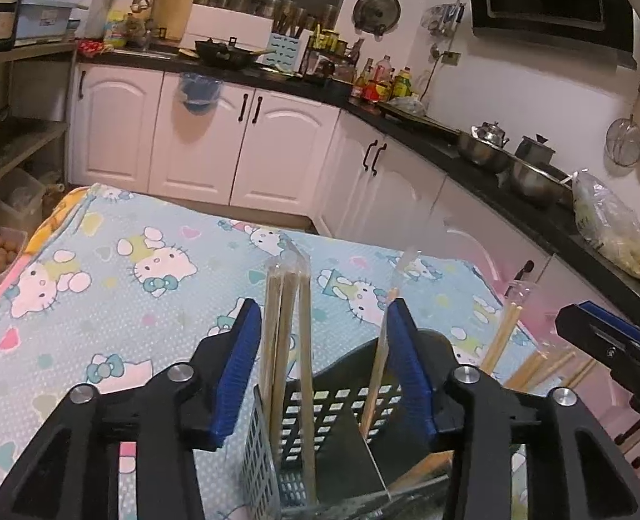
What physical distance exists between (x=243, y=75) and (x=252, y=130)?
25.6cm

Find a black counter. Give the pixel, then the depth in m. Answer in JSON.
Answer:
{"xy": [516, 201], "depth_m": 0.622}

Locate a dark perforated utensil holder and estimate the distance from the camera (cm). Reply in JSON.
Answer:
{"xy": [322, 422], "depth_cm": 21.6}

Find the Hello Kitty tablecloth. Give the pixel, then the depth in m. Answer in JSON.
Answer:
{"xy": [128, 294], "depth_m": 0.345}

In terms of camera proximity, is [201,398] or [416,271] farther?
[416,271]

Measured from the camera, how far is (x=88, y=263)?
0.36 metres

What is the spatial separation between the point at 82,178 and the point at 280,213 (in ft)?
3.35

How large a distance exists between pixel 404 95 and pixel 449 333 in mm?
1626

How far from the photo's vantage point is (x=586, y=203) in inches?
18.88

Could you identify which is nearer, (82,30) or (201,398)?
(201,398)

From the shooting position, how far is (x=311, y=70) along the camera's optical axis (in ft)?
5.71

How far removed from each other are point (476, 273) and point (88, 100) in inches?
61.49

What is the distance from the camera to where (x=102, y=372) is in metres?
0.26

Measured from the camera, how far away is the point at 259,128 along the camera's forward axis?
4.688 ft

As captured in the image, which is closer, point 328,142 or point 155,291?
point 155,291

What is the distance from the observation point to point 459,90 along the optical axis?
149.3 cm

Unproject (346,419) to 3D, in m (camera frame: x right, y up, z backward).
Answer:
(0.017, -0.104, -0.206)

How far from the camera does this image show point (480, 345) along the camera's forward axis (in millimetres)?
463

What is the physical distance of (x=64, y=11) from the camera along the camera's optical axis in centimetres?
76.9

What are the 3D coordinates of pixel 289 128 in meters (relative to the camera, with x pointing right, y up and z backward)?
(-0.140, 0.594, -1.468)
